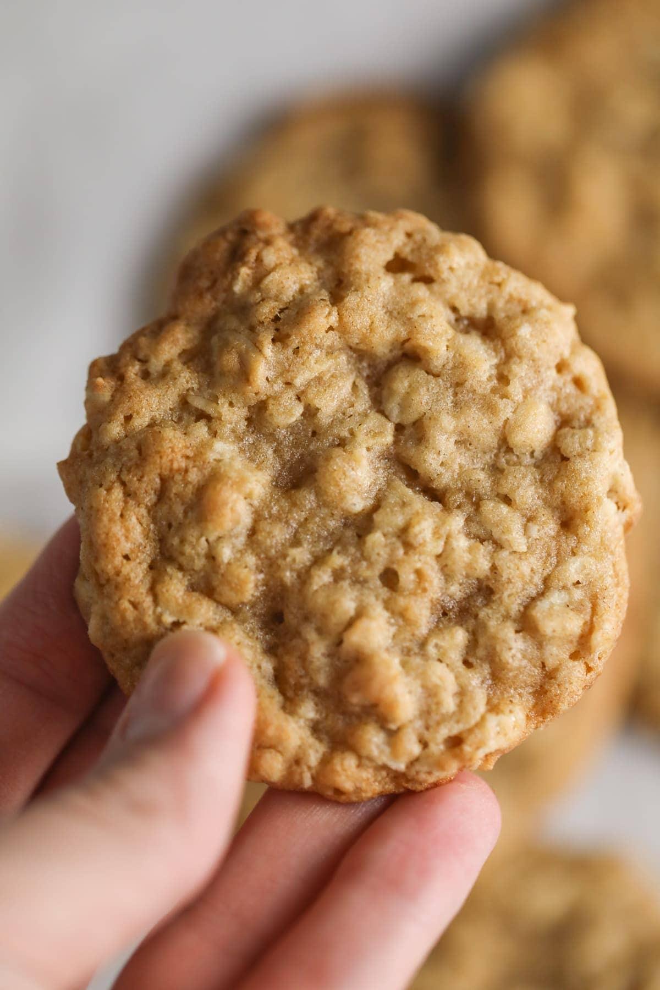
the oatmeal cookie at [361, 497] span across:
2.8 in
